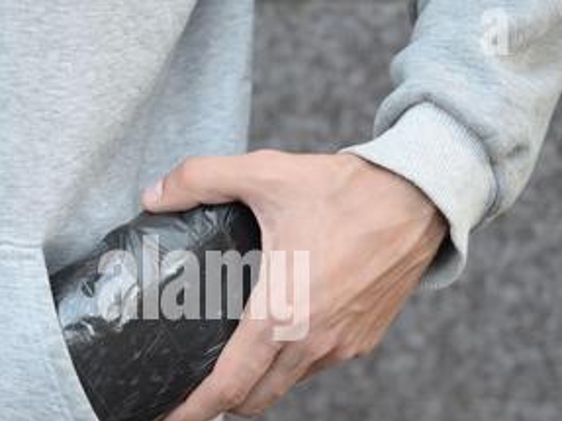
length of the ribbed sleeve cuff @ (x=439, y=177) ... 8.3 cm
the black wrapped package @ (x=155, y=310) width ... 8.1 cm
depth reading for the black wrapped package @ (x=155, y=310) ... 78.6 cm
the ribbed sleeve cuff @ (x=439, y=177) distance to camera ... 78.4 cm
